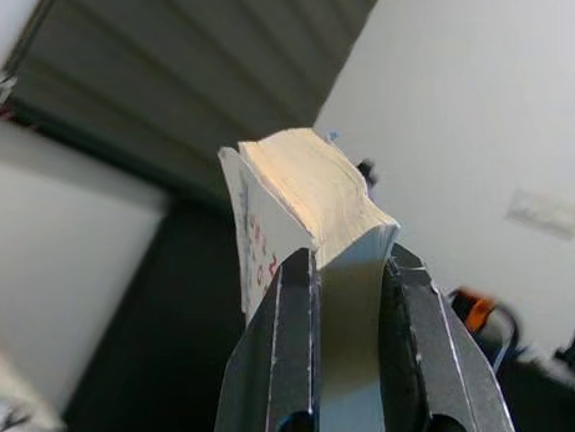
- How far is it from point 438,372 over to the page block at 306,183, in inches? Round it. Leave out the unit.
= 3
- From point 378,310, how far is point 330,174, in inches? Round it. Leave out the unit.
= 2
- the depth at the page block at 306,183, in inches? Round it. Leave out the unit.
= 5
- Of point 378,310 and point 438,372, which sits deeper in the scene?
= point 378,310
